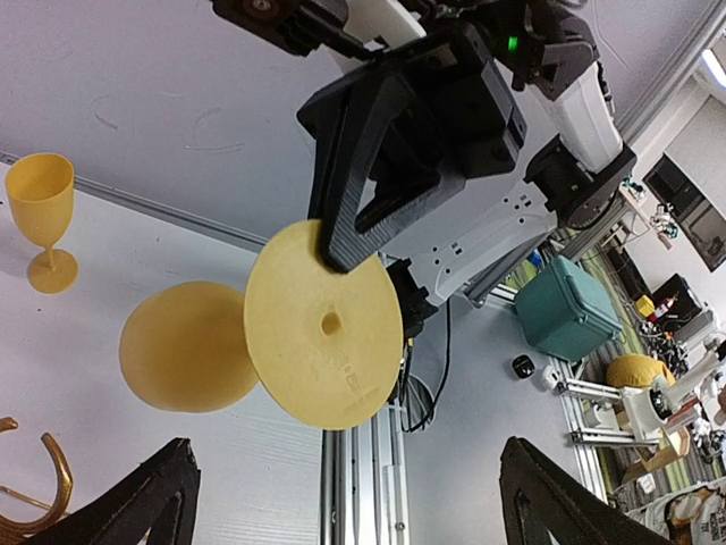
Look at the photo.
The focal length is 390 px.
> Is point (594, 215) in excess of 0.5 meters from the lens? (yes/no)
No.
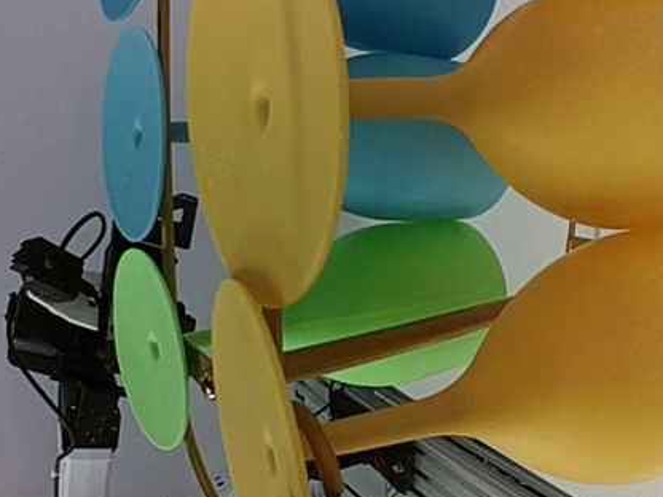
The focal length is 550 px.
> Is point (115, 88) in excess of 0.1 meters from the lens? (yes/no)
Yes.
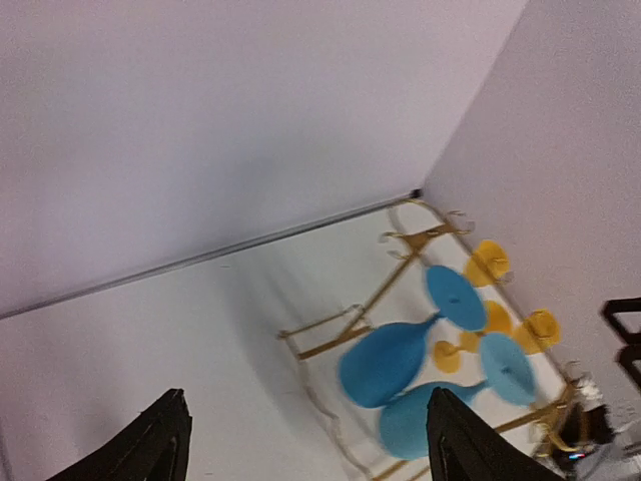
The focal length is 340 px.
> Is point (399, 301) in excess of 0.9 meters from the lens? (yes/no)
No.
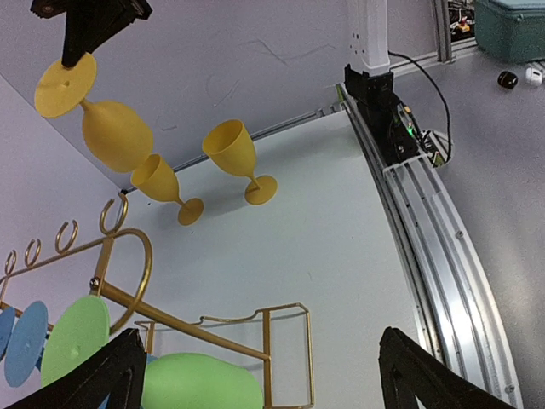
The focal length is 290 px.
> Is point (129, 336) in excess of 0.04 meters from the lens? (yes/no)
Yes.
